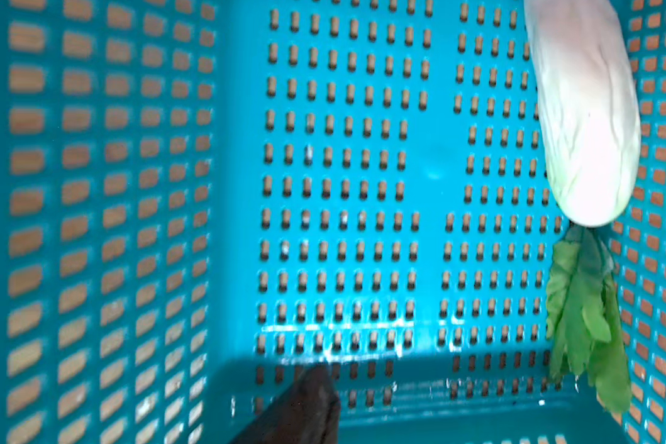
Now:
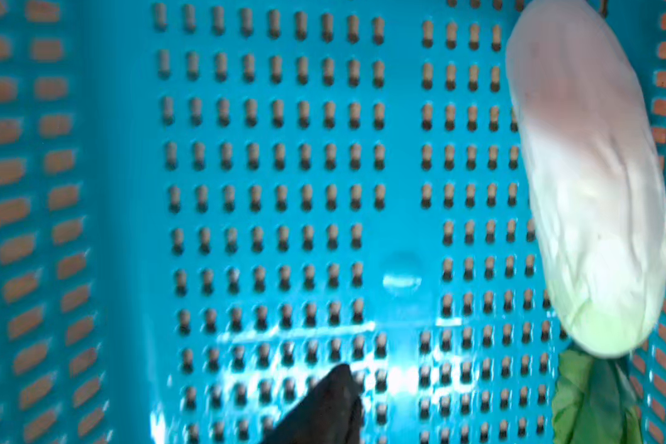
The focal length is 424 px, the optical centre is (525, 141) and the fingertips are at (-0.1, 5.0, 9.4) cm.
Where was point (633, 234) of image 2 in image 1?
[613, 115]
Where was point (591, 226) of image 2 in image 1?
[583, 107]
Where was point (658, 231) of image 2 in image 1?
[631, 120]
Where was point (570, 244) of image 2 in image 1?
[568, 125]
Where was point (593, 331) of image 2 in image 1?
[582, 201]
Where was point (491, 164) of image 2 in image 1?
[507, 84]
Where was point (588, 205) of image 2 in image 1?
[582, 92]
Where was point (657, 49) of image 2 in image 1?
[631, 4]
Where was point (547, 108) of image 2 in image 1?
[554, 25]
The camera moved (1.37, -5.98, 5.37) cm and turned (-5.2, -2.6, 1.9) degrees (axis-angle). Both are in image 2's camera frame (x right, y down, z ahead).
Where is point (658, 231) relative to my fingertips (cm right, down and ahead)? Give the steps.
In image 1: (631, 120)
Lens distortion: small
Corrected for the turn = (631, 120) rotated by (5.2, 2.6, -1.9) degrees = (651, 77)
Shift in y = 77 − 231 = -154 px
Pixels from centre = 77 − 141 = -64 px
Depth = (focal length × move down − pixels from centre × move ahead) / shift = (424 × (-5.98) − (-64) × 5.37) / (-154) = (-2535.52 − (-343.68)) / (-154) = -2191.84 / (-154) = 14.2 cm
Right of the camera = (x − centre x) × depth / focal length = (658 − 525) × 14.2 / 424 = 4.5 cm
Down from the camera = (y − centre y) × depth / focal length = (231 − 141) × 14.2 / 424 = 3.0 cm
From the fingertips = (right, down, depth) − fingertips = (4.5, 3.0, 14.2) − (-0.1, 5.0, 9.4) = (4.6, -2.0, 4.8) cm
Between the fingers? no
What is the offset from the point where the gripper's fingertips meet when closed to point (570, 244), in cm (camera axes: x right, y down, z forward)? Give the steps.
In image 1: (568, 125)
Lens distortion: small
Corrected for the turn = (568, 125) rotated by (5.2, 2.6, -1.9) degrees = (587, 84)
Shift in y = 84 − 244 = -160 px
Pixels from centre = 84 − 141 = -57 px
Depth = (focal length × move down − pixels from centre × move ahead) / shift = (424 × (-5.98) − (-57) × 5.37) / (-160) = (-2535.52 − (-306.09)) / (-160) = -2229.43 / (-160) = 13.9 cm
Right of the camera ≈ 1.5 cm
Down from the camera ≈ 3.2 cm
From the fingertips = (right, down, depth) − fingertips = (1.5, 3.2, 13.9) − (-0.1, 5.0, 9.4) = (1.6, -1.8, 4.5) cm
Between the fingers? no
